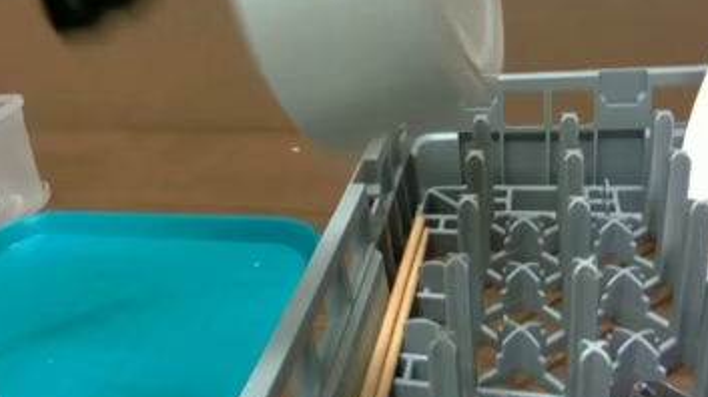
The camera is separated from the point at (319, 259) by 28.7 centimetres.
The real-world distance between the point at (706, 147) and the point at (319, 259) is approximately 24.5 centimetres.
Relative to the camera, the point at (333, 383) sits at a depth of 28.4 centimetres.
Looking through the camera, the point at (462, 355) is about 31.6 centimetres away.
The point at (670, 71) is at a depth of 43.4 centimetres.
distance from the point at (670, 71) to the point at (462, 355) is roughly 25.0 centimetres
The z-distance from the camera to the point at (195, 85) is 69.9 centimetres.
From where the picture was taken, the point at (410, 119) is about 20.8 centimetres away.
